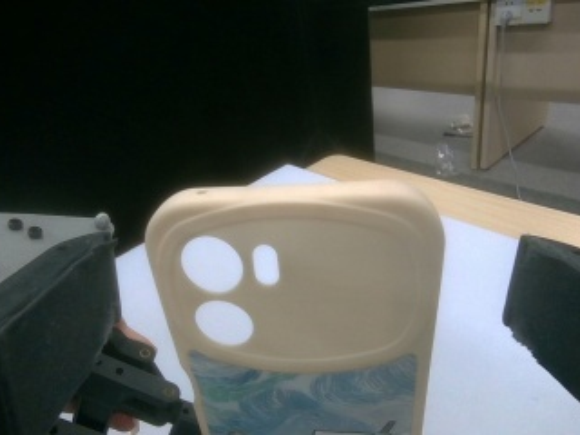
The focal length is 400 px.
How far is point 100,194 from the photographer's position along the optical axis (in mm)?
901

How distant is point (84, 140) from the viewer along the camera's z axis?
2.802 ft

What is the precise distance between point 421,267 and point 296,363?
0.135 ft

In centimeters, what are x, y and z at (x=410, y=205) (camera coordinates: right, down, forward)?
(2.4, -0.2, 7.9)

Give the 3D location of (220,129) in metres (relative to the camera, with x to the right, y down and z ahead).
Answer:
(-0.212, -0.265, 1.183)

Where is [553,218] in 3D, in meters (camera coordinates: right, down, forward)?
(0.283, 0.001, 0.434)

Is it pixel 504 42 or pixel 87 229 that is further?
pixel 504 42

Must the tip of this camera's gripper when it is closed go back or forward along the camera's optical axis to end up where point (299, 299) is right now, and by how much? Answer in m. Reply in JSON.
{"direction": "back", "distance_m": 0.021}

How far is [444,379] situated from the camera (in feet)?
0.910

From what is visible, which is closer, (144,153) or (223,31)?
(144,153)

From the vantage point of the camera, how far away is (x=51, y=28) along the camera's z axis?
779mm

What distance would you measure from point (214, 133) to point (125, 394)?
3.497 feet

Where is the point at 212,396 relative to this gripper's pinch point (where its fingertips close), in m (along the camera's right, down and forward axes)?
(-0.027, 0.046, 0.003)

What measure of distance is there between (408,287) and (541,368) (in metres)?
0.251

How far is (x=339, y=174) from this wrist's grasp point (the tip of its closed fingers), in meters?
0.499

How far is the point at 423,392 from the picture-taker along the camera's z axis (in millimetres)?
106

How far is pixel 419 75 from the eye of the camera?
176.2 cm

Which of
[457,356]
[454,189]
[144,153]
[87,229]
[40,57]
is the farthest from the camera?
[144,153]

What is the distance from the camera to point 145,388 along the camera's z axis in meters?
0.166

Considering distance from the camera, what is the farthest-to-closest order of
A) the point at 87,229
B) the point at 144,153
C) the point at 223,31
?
the point at 223,31
the point at 144,153
the point at 87,229

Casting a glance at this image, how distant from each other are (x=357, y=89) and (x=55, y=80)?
0.966m

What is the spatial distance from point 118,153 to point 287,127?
68.6 cm

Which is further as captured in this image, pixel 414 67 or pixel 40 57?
pixel 414 67

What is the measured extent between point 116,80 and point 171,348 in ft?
2.515

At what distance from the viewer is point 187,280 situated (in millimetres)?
94

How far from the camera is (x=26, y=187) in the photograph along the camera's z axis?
78.0cm

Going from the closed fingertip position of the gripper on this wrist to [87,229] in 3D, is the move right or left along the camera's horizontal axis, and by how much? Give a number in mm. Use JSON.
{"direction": "left", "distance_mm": 78}
